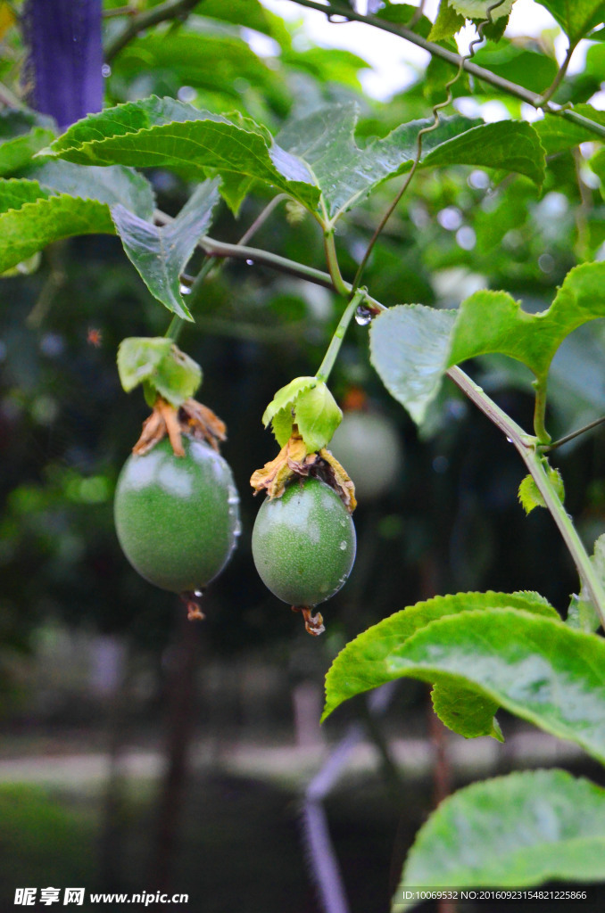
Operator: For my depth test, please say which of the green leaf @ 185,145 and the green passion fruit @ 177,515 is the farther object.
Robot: the green passion fruit
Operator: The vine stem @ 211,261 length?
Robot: 69 mm
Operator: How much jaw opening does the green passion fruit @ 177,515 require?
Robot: 47 mm
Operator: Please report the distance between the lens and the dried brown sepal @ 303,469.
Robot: 410 mm
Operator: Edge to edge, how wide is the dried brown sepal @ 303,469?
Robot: 32 mm
